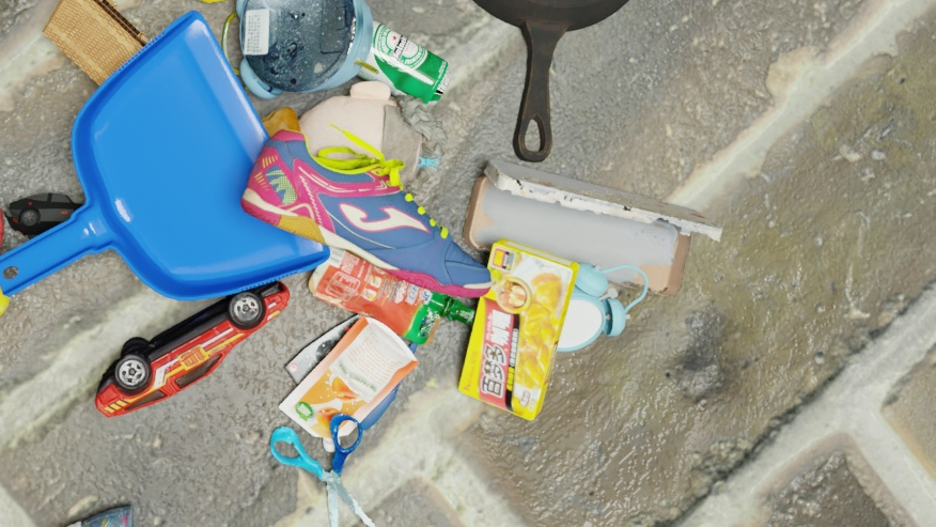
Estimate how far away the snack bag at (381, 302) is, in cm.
90.3
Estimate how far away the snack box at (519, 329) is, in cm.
88.8
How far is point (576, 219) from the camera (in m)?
0.874
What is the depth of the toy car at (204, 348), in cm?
86.5
